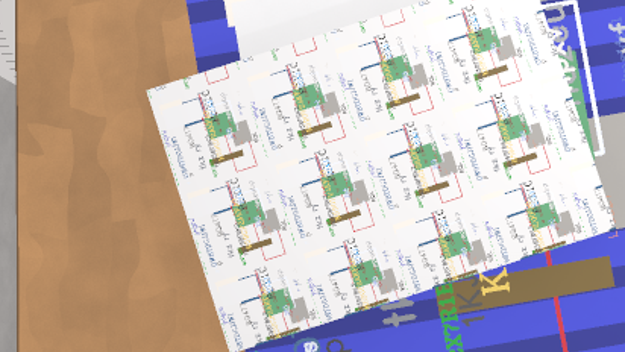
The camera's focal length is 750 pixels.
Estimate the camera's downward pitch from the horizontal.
84°
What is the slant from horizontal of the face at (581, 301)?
0°
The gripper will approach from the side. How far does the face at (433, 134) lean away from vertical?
90°
